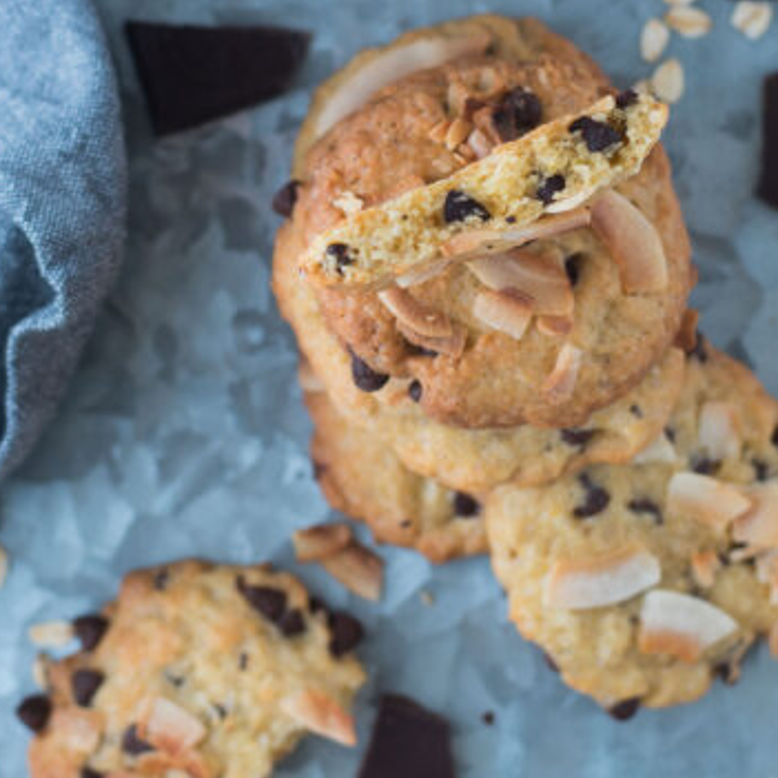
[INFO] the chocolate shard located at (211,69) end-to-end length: 2.8 centimetres
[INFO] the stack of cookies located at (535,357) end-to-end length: 11.5 centimetres
